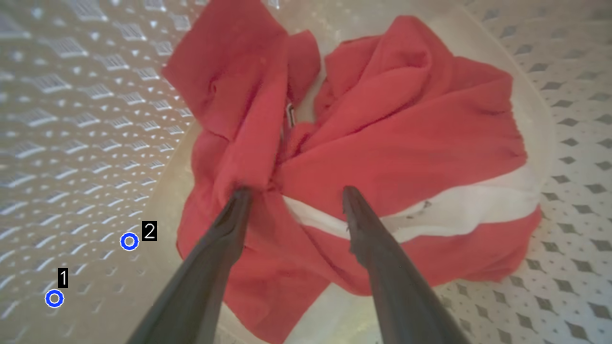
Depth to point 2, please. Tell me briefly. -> The estimated depth of point 2 from the camera is 14.1 centimetres.
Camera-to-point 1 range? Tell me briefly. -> From where the picture was taken, point 1 is about 10.7 centimetres away.
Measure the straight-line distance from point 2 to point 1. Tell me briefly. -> Measured in 3D, the distance from point 2 to point 1 is 4.2 centimetres.
